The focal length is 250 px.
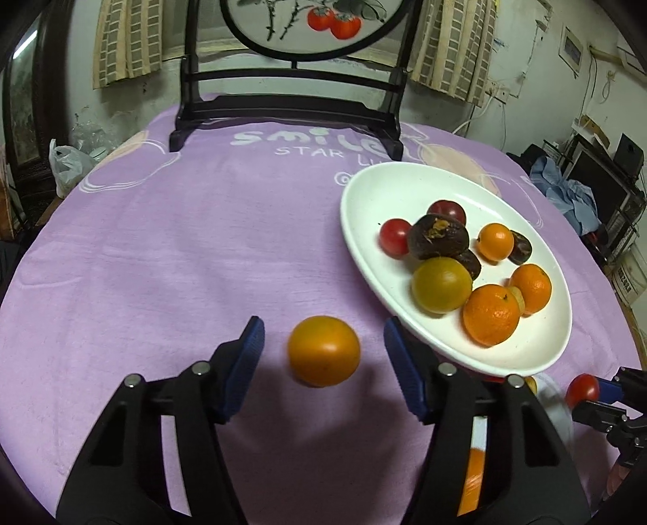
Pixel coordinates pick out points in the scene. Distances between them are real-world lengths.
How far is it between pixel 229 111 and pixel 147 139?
0.470 feet

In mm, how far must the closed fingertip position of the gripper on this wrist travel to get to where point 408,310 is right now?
65

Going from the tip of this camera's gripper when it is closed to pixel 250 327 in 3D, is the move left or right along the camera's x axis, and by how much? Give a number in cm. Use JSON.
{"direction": "left", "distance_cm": 3.2}

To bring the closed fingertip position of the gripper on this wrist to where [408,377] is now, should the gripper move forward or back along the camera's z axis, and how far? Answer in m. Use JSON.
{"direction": "back", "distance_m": 0.050}

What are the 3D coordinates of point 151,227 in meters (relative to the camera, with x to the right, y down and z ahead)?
(-0.148, -0.025, 0.176)

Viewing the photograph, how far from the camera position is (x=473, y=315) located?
13.9cm

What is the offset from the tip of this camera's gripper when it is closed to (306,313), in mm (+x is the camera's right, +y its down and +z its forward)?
(-10, 1, 24)

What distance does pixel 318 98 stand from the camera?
34.5 cm

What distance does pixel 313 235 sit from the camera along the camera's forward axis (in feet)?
0.663

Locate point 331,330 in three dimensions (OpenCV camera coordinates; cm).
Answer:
(0.4, 3.5, 11.6)

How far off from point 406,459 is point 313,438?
54mm

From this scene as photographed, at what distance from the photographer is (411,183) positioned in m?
0.262

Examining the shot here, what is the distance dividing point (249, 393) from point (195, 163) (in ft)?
0.848

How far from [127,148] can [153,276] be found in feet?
0.911

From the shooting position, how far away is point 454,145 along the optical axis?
433mm

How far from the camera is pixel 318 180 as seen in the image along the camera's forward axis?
0.847 ft

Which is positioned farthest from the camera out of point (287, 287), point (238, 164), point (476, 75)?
point (476, 75)

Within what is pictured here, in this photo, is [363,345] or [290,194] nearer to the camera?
[363,345]

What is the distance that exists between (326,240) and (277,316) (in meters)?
0.078

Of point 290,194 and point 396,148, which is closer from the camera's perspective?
point 290,194

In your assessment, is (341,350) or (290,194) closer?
(341,350)

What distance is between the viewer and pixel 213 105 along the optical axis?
32.0cm

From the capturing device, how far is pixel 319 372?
0.109m

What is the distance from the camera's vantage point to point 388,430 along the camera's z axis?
110 mm

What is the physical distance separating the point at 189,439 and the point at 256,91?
1064 millimetres

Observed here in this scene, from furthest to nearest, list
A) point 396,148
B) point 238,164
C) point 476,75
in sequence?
point 476,75
point 396,148
point 238,164

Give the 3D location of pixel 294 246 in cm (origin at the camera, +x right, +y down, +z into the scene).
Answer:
(-2.2, -0.8, 19.1)
